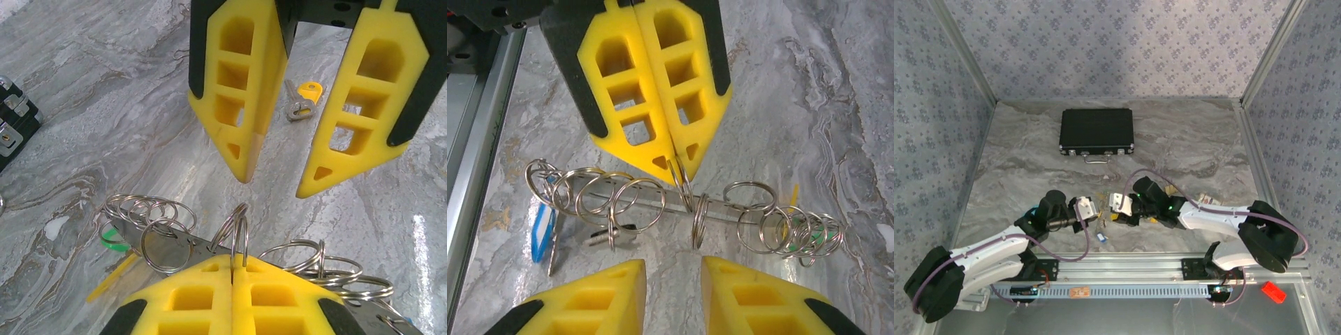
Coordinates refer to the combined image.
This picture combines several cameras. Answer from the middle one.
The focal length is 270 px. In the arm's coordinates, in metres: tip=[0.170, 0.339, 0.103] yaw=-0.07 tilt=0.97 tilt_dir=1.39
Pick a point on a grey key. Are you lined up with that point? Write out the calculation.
Grey key: pixel (604, 239)
Where the gripper would land if lowered vertically: (652, 294)
Error right in the image: about -0.031 m
Error up in the image: about 0.033 m
Image right, in the arm's axes = (cos(yaw), sin(yaw)) = (cos(-0.07), sin(-0.07)) = (0.998, -0.070)
Image up, in the arm's axes = (-sin(yaw), cos(yaw)) = (0.070, 0.998)
Move = error right * image right + error up * image up = -0.031 * (0.998, -0.070) + 0.033 * (0.070, 0.998) = (-0.029, 0.035) m
Goal = tip + move = (0.170, 0.339) + (-0.029, 0.035) = (0.141, 0.374) m
Distance to move = sqrt((-0.029)^2 + 0.035^2) = 0.045 m
Lined up (within 0.02 m)? 0.045 >= 0.02, so no
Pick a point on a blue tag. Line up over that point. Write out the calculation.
Blue tag: pixel (541, 232)
Where the gripper would land if lowered vertically: (652, 294)
Error right in the image: about -0.070 m
Error up in the image: about 0.034 m
Image right, in the arm's axes = (cos(yaw), sin(yaw)) = (cos(-0.07), sin(-0.07)) = (0.998, -0.070)
Image up, in the arm's axes = (-sin(yaw), cos(yaw)) = (0.070, 0.998)
Move = error right * image right + error up * image up = -0.070 * (0.998, -0.070) + 0.034 * (0.070, 0.998) = (-0.067, 0.039) m
Goal = tip + move = (0.170, 0.339) + (-0.067, 0.039) = (0.103, 0.378) m
Distance to move = sqrt((-0.067)^2 + 0.039^2) = 0.078 m
Lined up before the move (within 0.02 m)? 0.078 >= 0.02, so no
